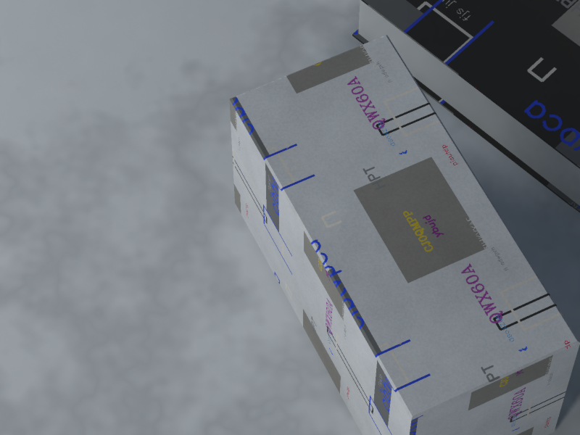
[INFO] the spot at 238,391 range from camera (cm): 70
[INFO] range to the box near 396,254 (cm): 64
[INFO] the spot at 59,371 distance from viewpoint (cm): 70
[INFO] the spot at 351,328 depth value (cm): 64
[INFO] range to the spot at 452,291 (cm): 64
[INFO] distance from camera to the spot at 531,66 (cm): 73
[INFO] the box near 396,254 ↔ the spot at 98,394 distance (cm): 13
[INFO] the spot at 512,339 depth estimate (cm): 63
